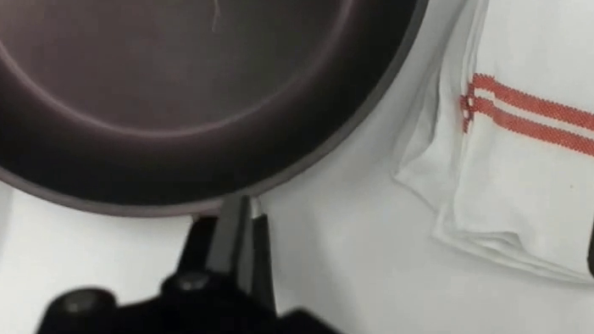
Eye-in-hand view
- the spot at pixel (226,243) depth value: 131 millimeters
- the spot at pixel (237,20) depth: 383 millimeters
- camera-nearest of the spot at pixel (556,136) and the spot at pixel (213,281): the spot at pixel (213,281)
- the spot at pixel (563,25) camera range: 382 millimeters
- the spot at pixel (471,231) distance from lens: 398 millimeters
